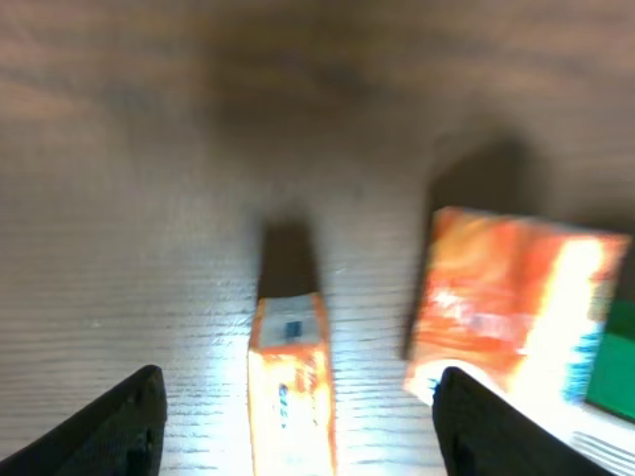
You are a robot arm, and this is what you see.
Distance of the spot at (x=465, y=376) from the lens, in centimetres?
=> The spot at (x=465, y=376) sits about 8.7 cm away.
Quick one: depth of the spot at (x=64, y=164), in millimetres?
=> That's 156 mm.
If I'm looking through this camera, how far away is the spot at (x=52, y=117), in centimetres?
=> About 15.3 cm from the camera.
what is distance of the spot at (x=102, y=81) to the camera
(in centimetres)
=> 15.2 cm.
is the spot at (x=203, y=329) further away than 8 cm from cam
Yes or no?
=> yes
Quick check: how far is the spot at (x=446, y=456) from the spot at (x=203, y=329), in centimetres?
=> Around 11.0 cm, point to point.
